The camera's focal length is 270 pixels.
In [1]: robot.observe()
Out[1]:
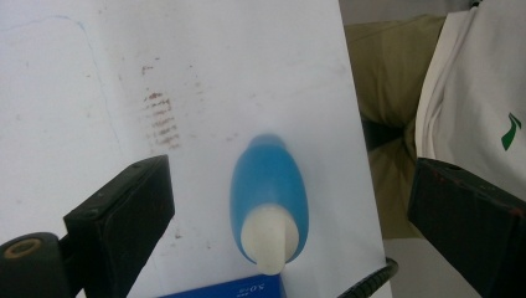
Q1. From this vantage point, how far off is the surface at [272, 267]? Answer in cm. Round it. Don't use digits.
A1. Fourteen centimetres.

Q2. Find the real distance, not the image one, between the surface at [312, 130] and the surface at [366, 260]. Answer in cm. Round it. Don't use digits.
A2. Eighteen centimetres.

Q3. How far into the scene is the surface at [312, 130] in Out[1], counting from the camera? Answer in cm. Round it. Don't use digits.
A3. Thirty-three centimetres.

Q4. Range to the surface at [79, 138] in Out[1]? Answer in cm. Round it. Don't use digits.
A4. Thirty-three centimetres.

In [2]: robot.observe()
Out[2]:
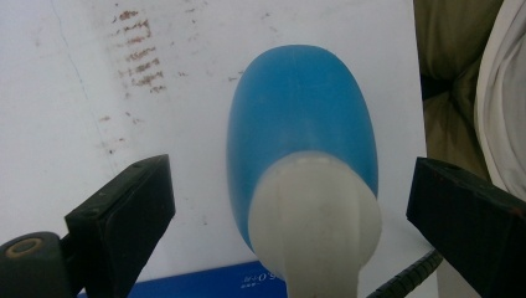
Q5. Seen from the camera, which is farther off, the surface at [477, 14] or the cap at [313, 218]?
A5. The surface at [477, 14].

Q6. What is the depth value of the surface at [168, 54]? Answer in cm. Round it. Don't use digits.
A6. Twenty-four centimetres.

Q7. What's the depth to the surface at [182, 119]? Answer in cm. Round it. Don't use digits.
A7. Twenty-five centimetres.

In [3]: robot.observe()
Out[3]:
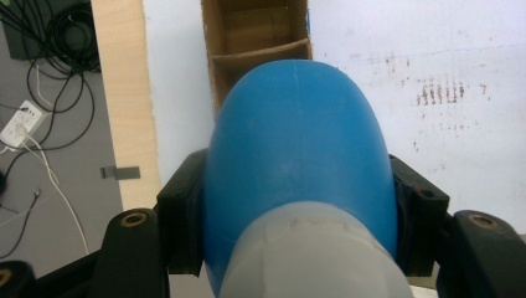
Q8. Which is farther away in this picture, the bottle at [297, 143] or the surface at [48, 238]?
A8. The surface at [48, 238].

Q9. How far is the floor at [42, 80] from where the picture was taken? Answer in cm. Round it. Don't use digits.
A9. One hundred twelve centimetres.

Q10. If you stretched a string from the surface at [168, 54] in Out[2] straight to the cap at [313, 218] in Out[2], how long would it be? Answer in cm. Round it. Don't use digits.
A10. Twenty-three centimetres.

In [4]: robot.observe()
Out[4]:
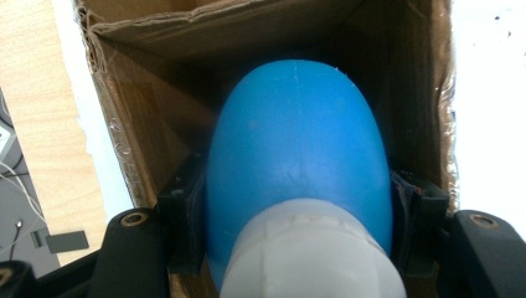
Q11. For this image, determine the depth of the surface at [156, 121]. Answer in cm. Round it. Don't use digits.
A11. Eleven centimetres.

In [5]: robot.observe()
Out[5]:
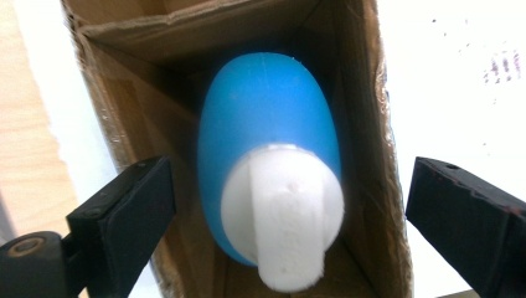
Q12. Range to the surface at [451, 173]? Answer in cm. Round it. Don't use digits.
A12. Eight centimetres.

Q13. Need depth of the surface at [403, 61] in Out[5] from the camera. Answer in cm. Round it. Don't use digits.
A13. Twenty-six centimetres.

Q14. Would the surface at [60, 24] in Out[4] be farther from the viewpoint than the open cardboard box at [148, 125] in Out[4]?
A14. Yep.

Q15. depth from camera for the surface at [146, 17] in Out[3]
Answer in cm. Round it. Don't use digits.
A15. Forty-three centimetres.

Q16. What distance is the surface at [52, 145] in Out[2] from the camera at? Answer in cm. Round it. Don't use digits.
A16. Twenty-six centimetres.

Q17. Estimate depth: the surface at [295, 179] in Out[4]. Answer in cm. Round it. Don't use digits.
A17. Seven centimetres.

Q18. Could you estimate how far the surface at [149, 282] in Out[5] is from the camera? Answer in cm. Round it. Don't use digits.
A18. Twenty-eight centimetres.

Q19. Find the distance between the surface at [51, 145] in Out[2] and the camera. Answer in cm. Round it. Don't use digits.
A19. Twenty-six centimetres.

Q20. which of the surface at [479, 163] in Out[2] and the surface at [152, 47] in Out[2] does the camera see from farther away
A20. The surface at [479, 163] in Out[2].

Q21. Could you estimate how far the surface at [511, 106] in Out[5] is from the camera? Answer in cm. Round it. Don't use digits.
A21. Twenty-seven centimetres.

